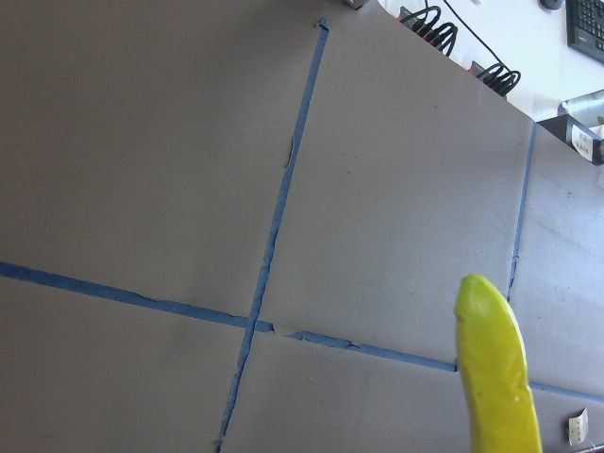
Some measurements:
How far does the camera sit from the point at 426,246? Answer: The depth is 0.555 m.
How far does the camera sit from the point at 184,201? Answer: The depth is 0.397 m.
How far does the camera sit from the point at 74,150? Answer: The depth is 0.352 m.
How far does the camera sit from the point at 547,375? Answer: The depth is 0.679 m.
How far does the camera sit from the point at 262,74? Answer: The depth is 0.446 m.
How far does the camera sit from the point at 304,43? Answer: The depth is 0.474 m.
